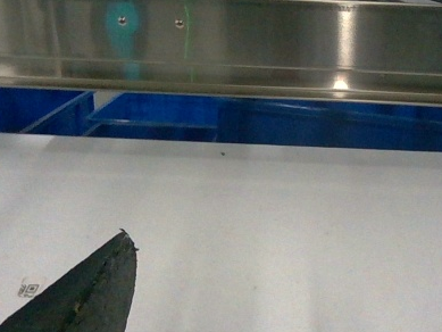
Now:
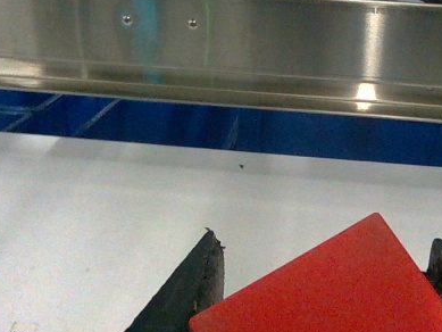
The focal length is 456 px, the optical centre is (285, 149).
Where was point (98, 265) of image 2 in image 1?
[96, 232]
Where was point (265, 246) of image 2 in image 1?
[245, 213]
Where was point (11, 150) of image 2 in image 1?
[11, 147]
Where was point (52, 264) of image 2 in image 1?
[55, 233]
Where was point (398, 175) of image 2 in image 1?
[361, 157]
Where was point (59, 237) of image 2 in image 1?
[60, 212]
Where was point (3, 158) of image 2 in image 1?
[3, 153]
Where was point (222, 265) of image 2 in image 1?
on the gripper
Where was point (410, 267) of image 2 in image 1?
on the gripper
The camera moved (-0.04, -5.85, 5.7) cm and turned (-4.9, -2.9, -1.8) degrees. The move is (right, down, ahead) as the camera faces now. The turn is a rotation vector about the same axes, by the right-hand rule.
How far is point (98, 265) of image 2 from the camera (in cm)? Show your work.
Same point in image 1: (96, 232)
Lens distortion: small
Corrected for the turn = (96, 232) rotated by (4.9, 2.9, 1.8) degrees = (123, 186)
Shift in y = 186 − 265 = -79 px
Pixels from centre = 186 − 149 = 37 px
Depth = (focal length × move down − pixels from centre × move ahead) / shift = (456 × (-5.85) − 37 × 5.7) / (-79) = (-2667.6 − 210.9) / (-79) = -2878.5 / (-79) = 36.4 cm
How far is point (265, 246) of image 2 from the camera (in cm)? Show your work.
Same point in image 1: (245, 213)
Lens distortion: small
Corrected for the turn = (245, 213) rotated by (4.9, 2.9, 1.8) degrees = (267, 173)
Shift in y = 173 − 246 = -73 px
Pixels from centre = 173 − 149 = 24 px
Depth = (focal length × move down − pixels from centre × move ahead) / shift = (456 × (-5.85) − 24 × 5.7) / (-73) = (-2667.6 − 136.8) / (-73) = -2804.4 / (-73) = 38.4 cm
